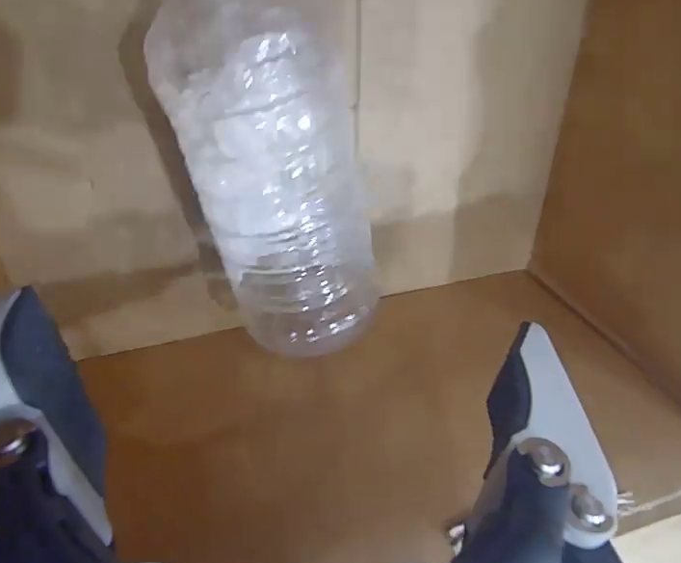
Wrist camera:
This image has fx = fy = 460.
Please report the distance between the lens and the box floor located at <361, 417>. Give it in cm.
It's about 20.2 centimeters away.
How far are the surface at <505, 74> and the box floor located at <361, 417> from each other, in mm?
About 175 millimeters.
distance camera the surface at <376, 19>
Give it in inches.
Its depth is about 7.9 inches.
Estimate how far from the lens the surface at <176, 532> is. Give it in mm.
I'd estimate 155 millimeters.
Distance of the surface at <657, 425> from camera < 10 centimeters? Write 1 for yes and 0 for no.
0
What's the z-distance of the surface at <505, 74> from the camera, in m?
Somewhere near 0.232 meters.
